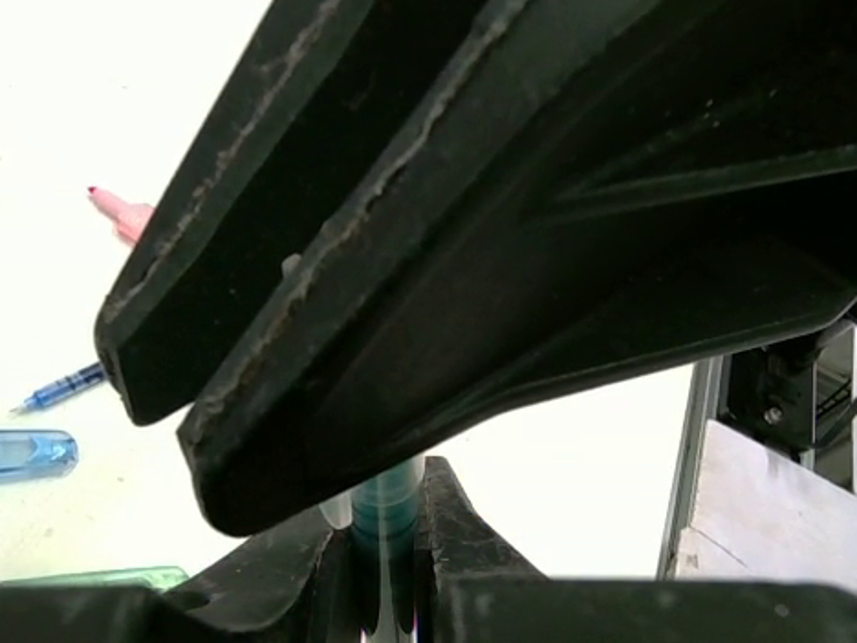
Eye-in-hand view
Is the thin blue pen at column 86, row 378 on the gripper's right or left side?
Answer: Left.
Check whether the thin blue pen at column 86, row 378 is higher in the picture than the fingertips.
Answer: Yes.
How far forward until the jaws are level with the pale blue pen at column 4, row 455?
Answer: 11.3 cm.
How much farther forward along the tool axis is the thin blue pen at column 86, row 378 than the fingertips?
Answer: 16.7 cm.
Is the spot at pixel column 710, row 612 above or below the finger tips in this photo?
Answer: Below.
